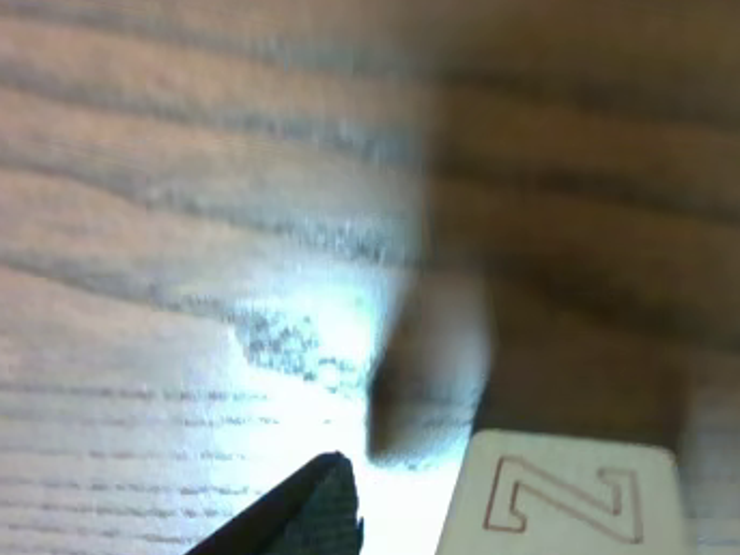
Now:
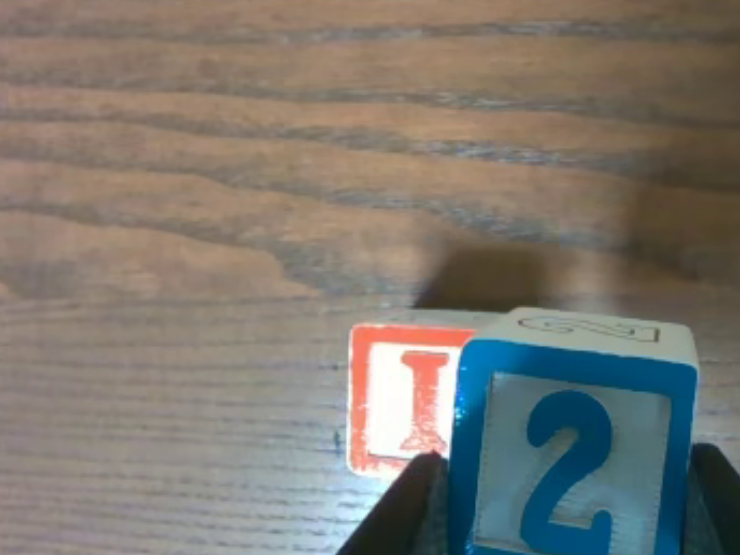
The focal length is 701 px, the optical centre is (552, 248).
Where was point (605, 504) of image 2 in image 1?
out of view
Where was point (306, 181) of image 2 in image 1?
[288, 210]
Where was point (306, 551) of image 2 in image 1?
out of view
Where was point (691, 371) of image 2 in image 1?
moved
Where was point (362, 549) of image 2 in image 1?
on the gripper
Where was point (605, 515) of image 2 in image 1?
out of view
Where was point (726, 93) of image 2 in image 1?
out of view
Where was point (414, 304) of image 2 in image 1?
[479, 420]
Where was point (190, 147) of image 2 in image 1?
[55, 127]
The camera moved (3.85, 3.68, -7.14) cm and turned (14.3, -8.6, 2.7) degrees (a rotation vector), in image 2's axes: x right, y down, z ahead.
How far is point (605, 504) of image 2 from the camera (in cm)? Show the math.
Same point in image 1: out of view, so can't triangulate
Depth by eye ≈ 8.2 cm
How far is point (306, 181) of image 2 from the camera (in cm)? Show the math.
Same point in image 1: (288, 210)
Lens distortion: small
With the camera's turn undone = (288, 210) rotated by (-14.3, 8.6, -2.7) degrees = (402, 395)
Parallax in y = 395 - 181 = 214 px
Pixels from centre = 395 - 248 = 147 px
Depth = (focal length * move down - pixels from centre * move ahead) / parallax = (701 * 3.68 - 147 * (-7.14)) / 214 = (2579.68 - (-1049.58)) / 214 = 3629.26 / 214 = 17.0 cm
